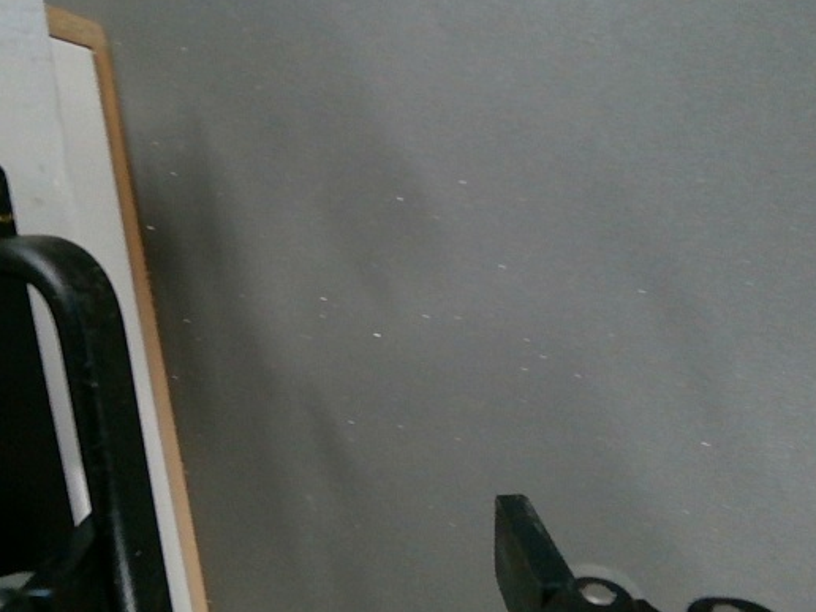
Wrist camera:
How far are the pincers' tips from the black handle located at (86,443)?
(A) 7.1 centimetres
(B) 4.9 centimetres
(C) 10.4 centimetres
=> A
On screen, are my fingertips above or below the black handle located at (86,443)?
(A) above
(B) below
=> B
